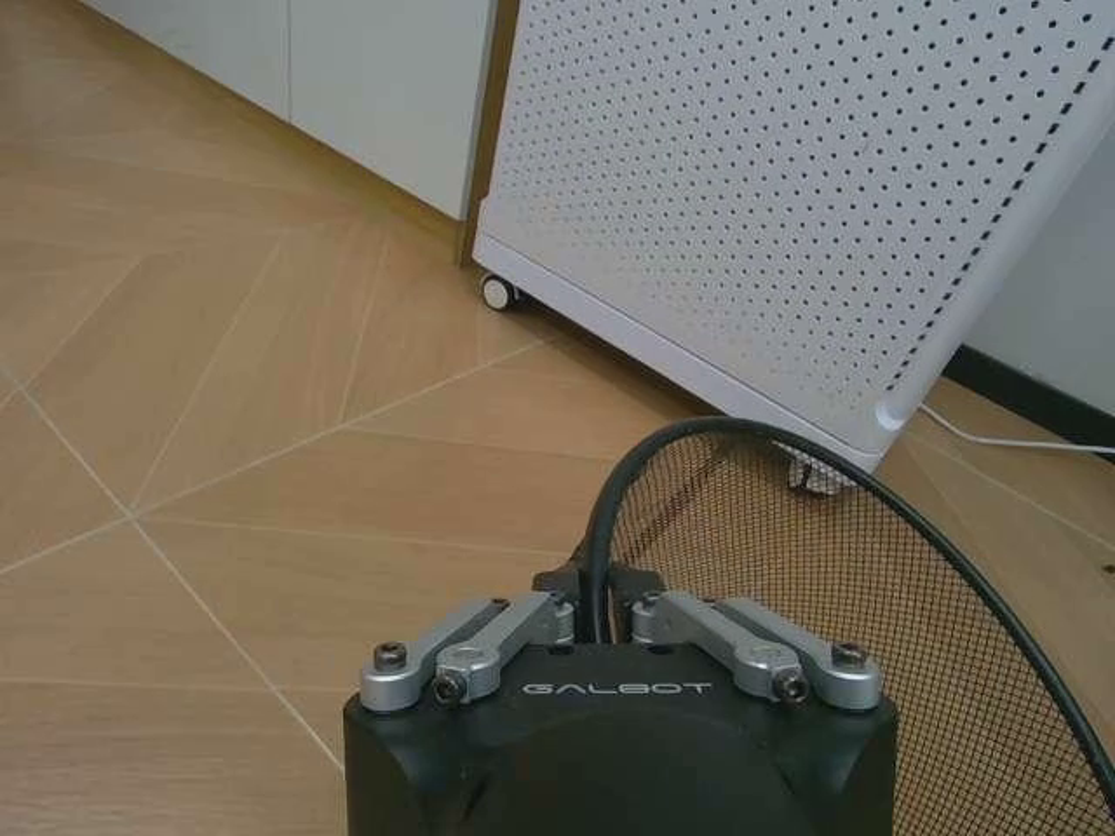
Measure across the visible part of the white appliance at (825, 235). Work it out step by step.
Physical size ≈ 60.9 cm
Edges: (476, 235), (1033, 235)
Size in the image = 1033 - 476 = 557 px
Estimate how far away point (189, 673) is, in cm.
45.4
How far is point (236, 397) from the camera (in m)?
0.68
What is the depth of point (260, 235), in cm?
96.5
